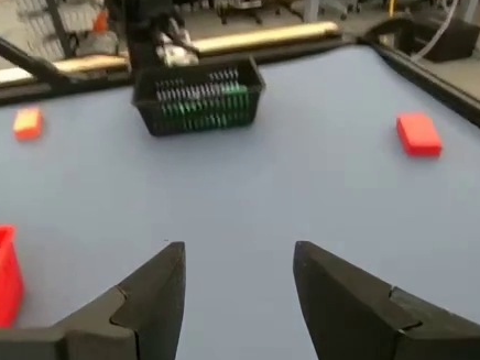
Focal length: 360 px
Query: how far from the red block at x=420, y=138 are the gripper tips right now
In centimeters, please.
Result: Approx. 32cm
